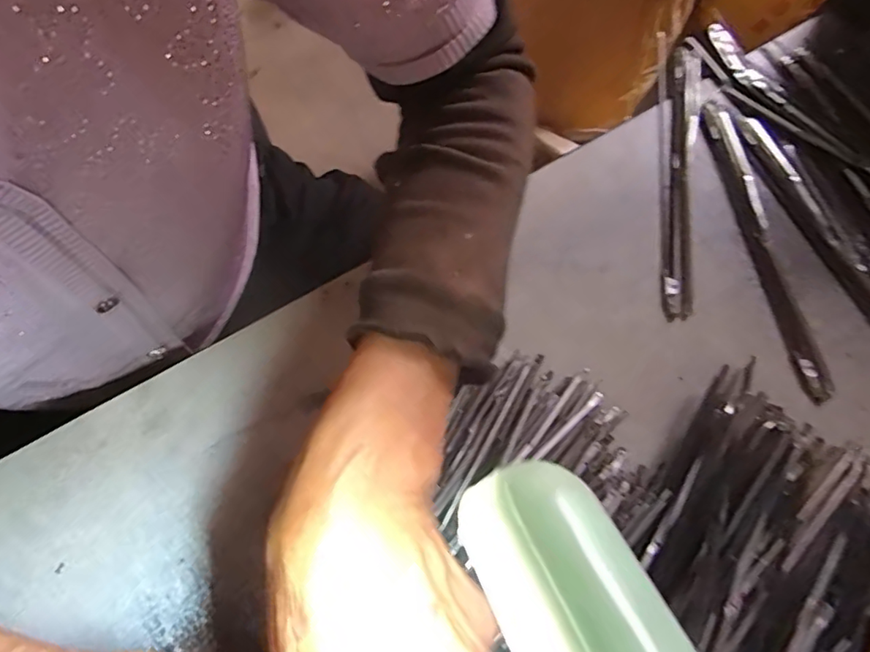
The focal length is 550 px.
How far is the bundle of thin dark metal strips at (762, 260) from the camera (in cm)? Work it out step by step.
Opposite edges: (709, 104), (822, 404)
True size ≈ 19.0 cm
Size in pixels = √((822 − 709)² + (404 − 104)²) = 321 px
Depth = focal length × true size ÷ size in pixels = 550 × 19.0 ÷ 321 = 32.6 cm
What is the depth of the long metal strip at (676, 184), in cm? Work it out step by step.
Opposite edges: (682, 46), (673, 321)
True size ≈ 17.1 cm
Size in pixels = √((682 − 673)² + (321 − 46)²) = 275 px
Depth = focal length × true size ÷ size in pixels = 550 × 17.1 ÷ 275 = 34.2 cm
